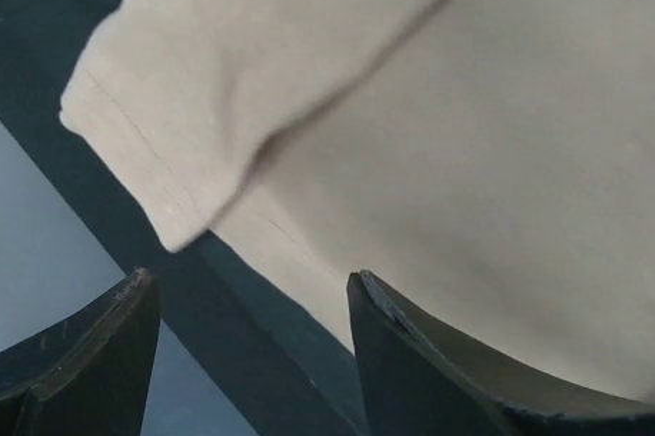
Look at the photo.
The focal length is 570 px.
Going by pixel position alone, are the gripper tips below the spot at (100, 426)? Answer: no
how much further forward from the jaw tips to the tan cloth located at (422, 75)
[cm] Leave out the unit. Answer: 4.5
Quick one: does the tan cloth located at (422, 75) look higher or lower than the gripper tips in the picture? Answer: higher
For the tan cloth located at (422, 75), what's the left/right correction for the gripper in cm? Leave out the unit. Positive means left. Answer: -4.6
